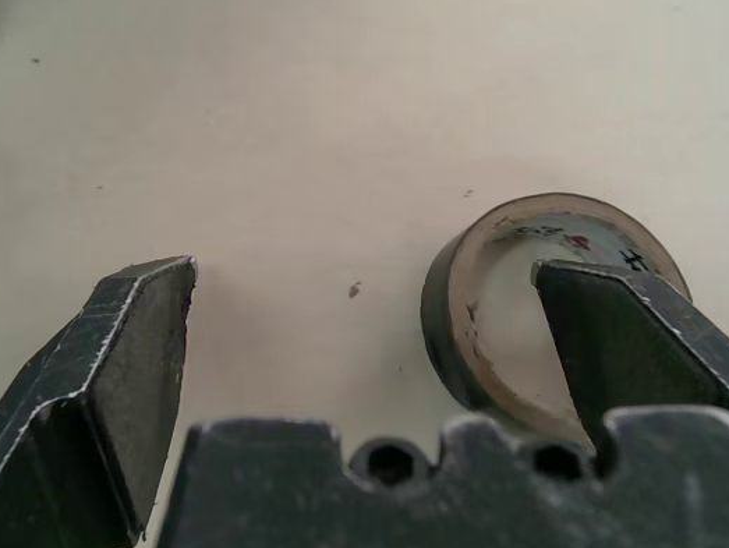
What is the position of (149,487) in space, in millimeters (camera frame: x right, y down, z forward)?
(-29, 29, 74)

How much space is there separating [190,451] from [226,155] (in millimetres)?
74

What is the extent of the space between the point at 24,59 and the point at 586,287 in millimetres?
116

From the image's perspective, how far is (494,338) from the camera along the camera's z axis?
11.4 cm

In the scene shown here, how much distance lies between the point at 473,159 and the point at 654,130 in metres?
0.04

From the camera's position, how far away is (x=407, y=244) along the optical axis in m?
0.12

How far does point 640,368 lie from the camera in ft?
0.25

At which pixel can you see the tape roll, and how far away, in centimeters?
(460, 307), 10.0 centimeters

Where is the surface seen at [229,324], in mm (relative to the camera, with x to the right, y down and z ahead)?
(-26, 10, 106)

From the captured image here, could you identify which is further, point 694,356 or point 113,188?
point 113,188

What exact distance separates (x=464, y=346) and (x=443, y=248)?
0.078 feet

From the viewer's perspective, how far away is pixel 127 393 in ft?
0.22

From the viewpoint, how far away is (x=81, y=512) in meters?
0.06

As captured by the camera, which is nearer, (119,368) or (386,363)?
(119,368)

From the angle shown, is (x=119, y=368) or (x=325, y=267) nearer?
(x=119, y=368)

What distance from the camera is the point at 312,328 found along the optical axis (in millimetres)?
109

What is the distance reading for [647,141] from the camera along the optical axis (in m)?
0.13

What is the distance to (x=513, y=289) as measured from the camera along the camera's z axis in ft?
0.38
